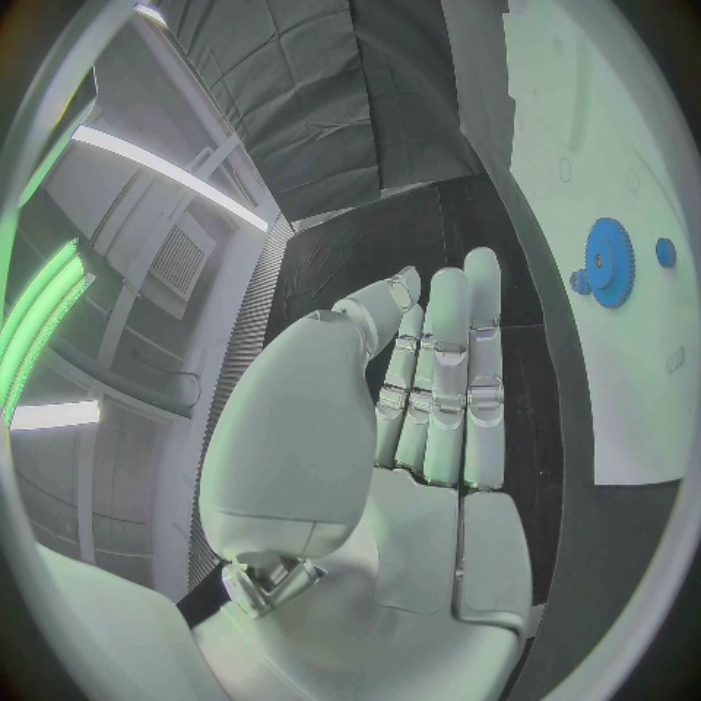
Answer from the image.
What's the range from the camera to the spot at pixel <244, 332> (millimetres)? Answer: 1630mm.
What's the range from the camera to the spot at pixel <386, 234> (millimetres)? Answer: 1088mm.
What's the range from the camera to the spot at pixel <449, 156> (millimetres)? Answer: 875mm.
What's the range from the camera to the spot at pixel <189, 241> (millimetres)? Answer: 1702mm.
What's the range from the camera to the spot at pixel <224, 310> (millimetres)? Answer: 1876mm.
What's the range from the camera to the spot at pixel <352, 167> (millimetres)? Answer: 1001mm.
